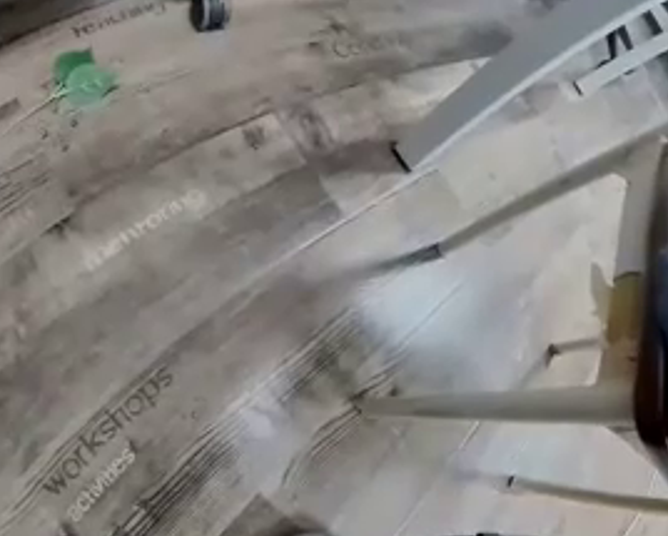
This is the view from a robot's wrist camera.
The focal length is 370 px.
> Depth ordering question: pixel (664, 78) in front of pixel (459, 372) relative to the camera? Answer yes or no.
no
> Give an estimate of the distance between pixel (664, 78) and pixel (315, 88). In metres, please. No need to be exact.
2.86 metres
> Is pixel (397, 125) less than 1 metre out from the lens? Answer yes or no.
yes
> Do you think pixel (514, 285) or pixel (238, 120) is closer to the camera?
pixel (238, 120)
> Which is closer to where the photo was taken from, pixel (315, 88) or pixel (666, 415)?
pixel (666, 415)
